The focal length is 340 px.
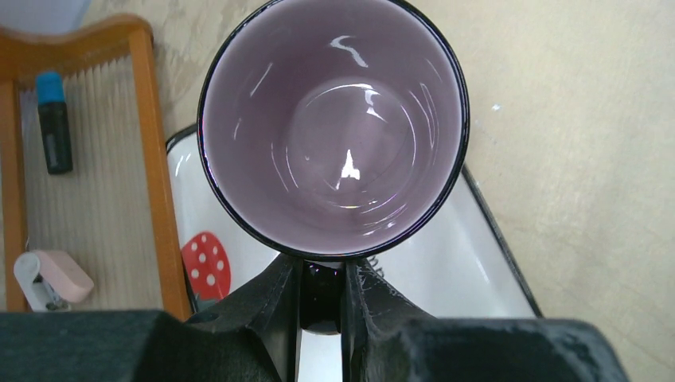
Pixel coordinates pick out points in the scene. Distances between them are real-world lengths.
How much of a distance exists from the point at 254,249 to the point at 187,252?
63mm

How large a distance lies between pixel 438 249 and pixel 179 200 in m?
0.243

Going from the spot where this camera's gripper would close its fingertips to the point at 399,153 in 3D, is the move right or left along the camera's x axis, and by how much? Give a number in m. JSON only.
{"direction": "right", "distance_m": 0.032}

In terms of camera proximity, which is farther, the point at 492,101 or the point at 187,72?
the point at 187,72

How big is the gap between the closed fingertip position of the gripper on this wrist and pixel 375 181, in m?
0.038

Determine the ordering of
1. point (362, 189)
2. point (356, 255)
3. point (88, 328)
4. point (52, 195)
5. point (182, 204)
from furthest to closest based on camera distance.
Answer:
point (52, 195), point (182, 204), point (362, 189), point (356, 255), point (88, 328)

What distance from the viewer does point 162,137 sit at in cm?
32.9

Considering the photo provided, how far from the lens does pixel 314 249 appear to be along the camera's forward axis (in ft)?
0.371

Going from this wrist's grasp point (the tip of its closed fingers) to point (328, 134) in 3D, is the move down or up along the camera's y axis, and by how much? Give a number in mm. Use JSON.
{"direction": "up", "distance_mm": 51}

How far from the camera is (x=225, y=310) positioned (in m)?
0.077

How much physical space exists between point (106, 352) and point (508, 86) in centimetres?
33.8

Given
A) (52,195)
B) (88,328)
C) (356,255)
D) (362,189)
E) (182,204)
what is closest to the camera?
(88,328)

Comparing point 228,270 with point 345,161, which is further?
point 228,270

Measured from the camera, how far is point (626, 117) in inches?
11.11

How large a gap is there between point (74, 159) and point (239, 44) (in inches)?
13.44

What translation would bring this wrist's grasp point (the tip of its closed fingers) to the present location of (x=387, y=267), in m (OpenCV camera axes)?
(0.046, 0.037, 0.143)

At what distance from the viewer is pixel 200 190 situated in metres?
0.329

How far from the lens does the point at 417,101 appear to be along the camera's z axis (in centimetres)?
13.0

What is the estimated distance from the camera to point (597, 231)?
0.892 ft

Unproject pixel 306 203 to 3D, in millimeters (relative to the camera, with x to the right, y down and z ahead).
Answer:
(-16, 4, 150)

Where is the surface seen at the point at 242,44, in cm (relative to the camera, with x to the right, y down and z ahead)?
(-3.4, -5.1, 11.6)

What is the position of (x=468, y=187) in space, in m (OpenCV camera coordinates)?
(0.104, -0.006, 0.282)

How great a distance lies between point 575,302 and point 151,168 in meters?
0.381

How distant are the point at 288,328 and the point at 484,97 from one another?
28.8 cm

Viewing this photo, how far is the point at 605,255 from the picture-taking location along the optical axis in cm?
26.8

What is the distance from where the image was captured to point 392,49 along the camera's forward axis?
4.82 inches

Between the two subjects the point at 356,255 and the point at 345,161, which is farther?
the point at 345,161
